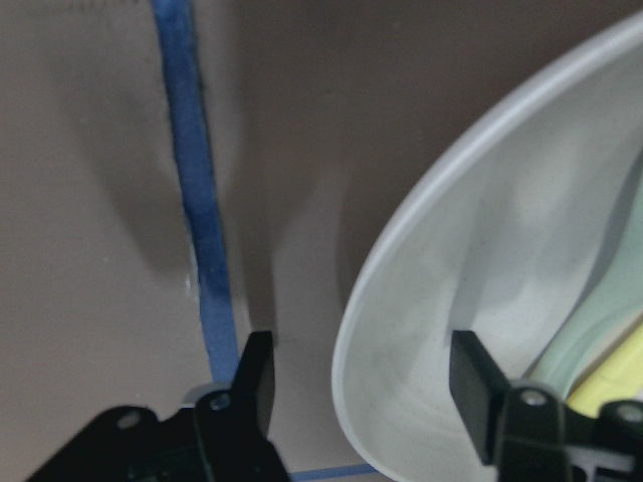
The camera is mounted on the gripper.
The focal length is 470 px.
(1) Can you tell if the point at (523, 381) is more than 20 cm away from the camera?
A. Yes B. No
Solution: B
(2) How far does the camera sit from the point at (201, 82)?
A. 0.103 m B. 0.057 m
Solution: A
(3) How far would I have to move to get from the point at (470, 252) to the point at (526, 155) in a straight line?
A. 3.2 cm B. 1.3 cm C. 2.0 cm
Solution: A
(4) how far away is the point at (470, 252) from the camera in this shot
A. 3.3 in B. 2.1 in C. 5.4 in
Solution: C
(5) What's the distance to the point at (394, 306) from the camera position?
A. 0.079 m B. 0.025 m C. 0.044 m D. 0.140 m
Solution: D
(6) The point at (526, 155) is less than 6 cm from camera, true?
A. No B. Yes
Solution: A
